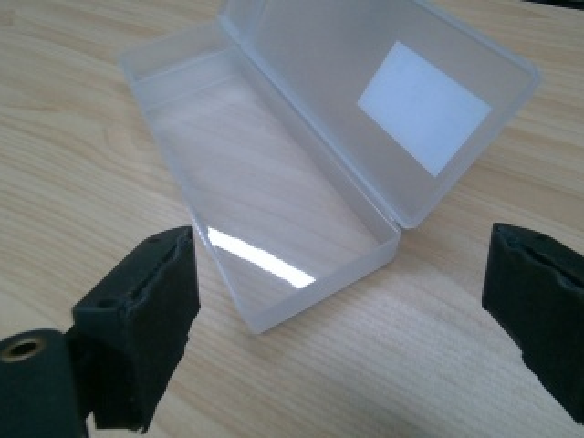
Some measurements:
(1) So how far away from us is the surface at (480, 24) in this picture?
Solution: I'd estimate 27.5 centimeters.
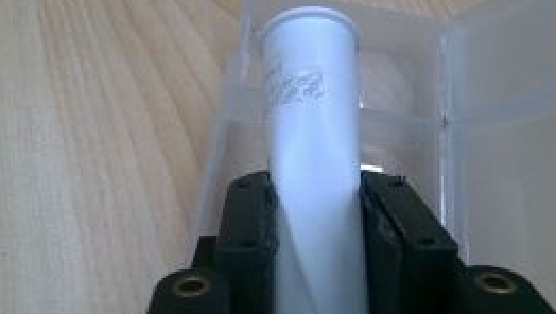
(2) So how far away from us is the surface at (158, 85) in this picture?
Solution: I'd estimate 16.6 centimeters.
